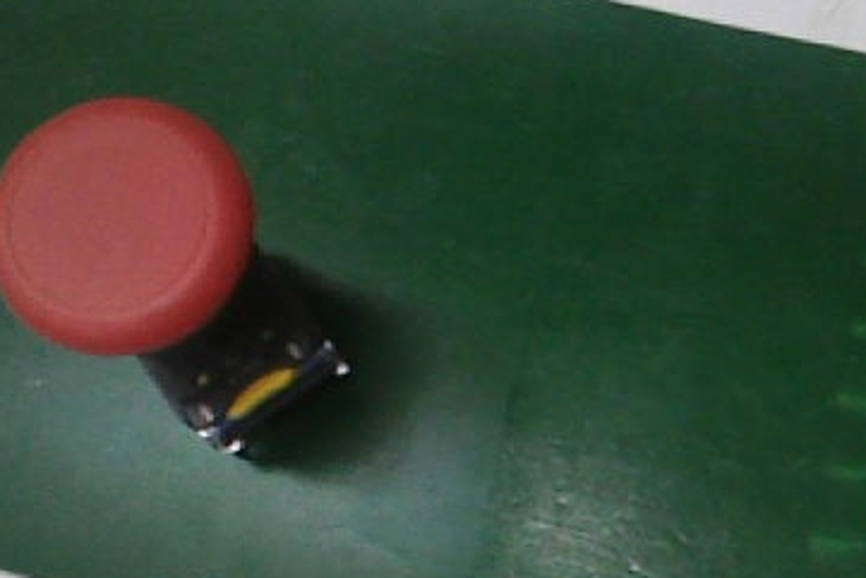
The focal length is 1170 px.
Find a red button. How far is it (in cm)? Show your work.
Location: (121, 212)
Opposite edges: (118, 99), (118, 353)
Size in pixels = 353 - 99 = 254 px
Real size ≈ 3.7 cm
Depth = focal length · real size / size in pixels = 1170 · 3.7 / 254 = 17.0 cm
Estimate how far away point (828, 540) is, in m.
0.223
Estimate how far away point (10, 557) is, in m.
0.230
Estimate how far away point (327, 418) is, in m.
0.233
